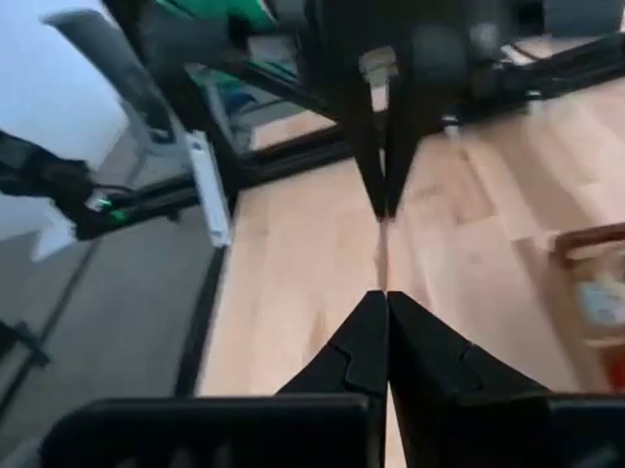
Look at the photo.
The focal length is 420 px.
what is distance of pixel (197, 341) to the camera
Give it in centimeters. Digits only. 44.9
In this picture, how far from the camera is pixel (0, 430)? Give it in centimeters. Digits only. 167.6
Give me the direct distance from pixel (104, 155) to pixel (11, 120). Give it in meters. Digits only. 0.474
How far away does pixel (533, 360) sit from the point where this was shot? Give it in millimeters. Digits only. 302
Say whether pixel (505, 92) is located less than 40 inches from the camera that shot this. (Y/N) Y
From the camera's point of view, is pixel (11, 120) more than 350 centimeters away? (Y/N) N
